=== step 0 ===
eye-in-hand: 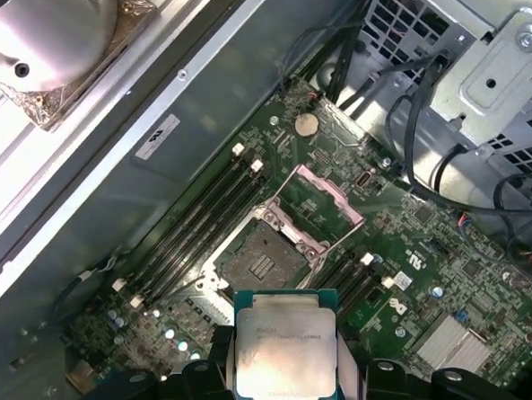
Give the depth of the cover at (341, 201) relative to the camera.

271 mm.

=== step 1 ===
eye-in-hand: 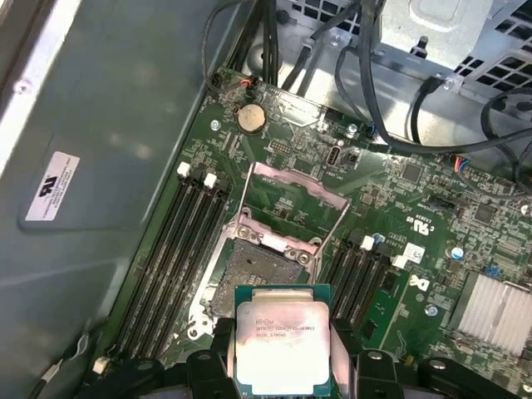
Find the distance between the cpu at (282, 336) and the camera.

152 mm.

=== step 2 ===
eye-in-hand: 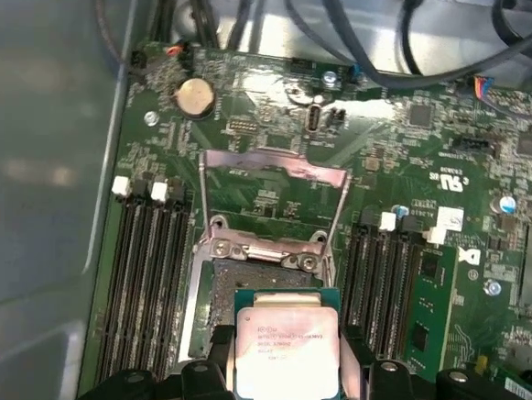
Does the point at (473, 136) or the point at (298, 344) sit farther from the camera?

The point at (473, 136).

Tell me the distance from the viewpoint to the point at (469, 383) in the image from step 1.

96 mm.

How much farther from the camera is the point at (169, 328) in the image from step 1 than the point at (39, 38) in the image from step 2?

106 mm.

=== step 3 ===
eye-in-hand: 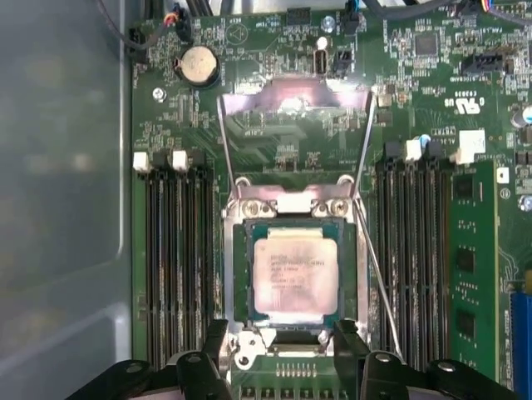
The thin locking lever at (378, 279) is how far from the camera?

171 mm.

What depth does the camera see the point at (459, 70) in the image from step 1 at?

240 mm.

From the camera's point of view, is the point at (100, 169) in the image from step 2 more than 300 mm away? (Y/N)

N.

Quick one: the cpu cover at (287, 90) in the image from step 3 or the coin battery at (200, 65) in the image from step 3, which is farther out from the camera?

The coin battery.

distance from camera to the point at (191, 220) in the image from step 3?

179 mm.

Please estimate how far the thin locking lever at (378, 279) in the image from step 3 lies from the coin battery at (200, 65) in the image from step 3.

147 mm.

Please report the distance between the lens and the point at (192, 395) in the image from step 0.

95 mm.

